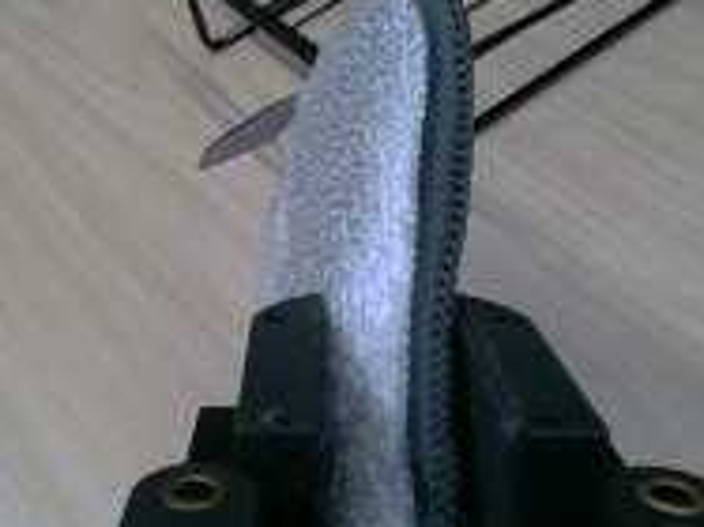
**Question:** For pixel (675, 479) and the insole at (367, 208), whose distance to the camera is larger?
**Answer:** The insole at (367, 208).

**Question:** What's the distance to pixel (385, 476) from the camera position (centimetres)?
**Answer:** 8.5 cm.

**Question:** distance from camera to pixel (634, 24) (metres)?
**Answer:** 0.301 m.

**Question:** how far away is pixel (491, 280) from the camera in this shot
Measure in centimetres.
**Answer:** 24.0 cm.

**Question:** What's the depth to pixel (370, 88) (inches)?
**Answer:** 4.9 in.

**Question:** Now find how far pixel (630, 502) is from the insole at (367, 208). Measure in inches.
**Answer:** 2.1 in.

